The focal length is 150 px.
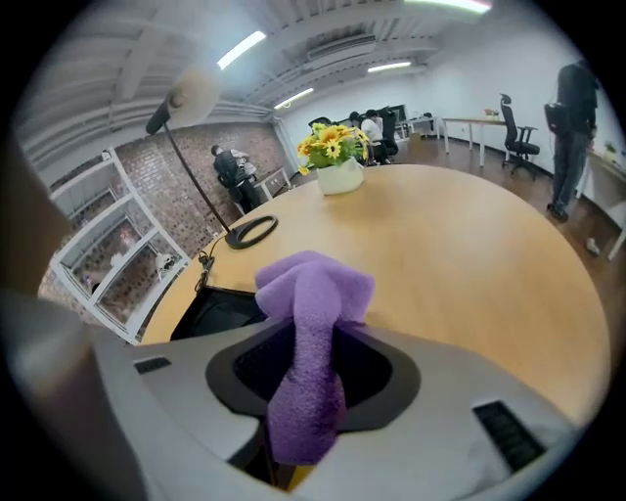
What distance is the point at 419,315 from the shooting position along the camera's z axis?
0.353ft

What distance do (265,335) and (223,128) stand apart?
160.05 inches

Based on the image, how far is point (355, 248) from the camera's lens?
0.20 metres

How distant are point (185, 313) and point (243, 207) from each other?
2.60 m

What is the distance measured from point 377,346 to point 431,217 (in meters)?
0.21

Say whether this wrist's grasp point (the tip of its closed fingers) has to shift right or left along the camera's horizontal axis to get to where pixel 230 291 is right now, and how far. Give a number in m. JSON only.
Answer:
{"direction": "left", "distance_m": 0.104}

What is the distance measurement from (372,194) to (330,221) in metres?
0.12

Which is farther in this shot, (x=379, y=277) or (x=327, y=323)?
(x=379, y=277)

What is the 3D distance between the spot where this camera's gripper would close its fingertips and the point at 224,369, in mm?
70

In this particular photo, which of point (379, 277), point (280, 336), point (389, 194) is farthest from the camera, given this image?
point (389, 194)

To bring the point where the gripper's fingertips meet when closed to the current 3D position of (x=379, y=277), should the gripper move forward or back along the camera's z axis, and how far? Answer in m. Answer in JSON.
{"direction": "forward", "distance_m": 0.048}

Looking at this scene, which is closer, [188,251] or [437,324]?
[437,324]

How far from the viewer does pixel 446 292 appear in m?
0.11

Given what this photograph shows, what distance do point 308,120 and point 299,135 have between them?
54.8 cm

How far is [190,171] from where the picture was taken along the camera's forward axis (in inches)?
12.48

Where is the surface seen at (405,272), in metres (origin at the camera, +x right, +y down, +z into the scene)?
(0.100, 0.028, 0.145)

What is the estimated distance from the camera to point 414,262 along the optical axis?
5.84 inches

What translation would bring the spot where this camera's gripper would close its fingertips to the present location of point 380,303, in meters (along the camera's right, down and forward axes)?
(0.073, 0.003, 0.026)

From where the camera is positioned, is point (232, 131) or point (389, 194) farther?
point (232, 131)

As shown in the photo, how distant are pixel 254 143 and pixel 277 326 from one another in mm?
4602

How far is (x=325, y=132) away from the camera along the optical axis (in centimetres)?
29.0

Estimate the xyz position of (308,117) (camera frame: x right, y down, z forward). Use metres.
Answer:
(-0.160, -3.915, 3.603)

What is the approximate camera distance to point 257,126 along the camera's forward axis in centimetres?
347.9

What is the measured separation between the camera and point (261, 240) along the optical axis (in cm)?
35.1

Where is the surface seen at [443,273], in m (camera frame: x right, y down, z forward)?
(0.134, 0.027, 0.122)

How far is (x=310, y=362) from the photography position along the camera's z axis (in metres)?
0.09

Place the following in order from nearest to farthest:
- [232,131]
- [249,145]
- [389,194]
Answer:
[389,194]
[232,131]
[249,145]
